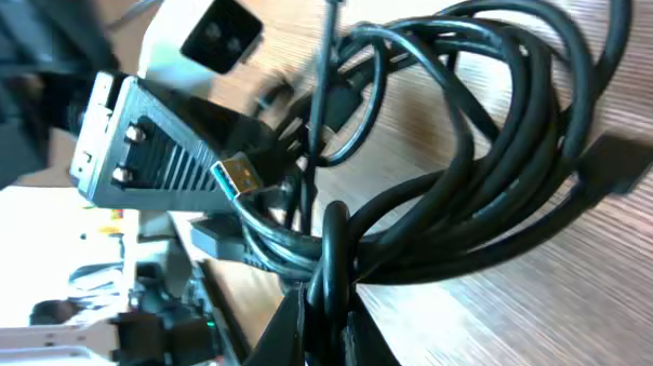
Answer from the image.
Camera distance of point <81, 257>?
Somewhere near 2179 millimetres.
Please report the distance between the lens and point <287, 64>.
I'd say 387 millimetres.
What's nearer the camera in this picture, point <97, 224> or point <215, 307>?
Point <215, 307> is nearer the lens.
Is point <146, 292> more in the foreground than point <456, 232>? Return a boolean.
False
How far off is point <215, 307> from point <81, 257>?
approx 2152 millimetres
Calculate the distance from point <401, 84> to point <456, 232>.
About 184 millimetres.
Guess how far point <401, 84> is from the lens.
The camera is 256 millimetres from point <401, 84>.
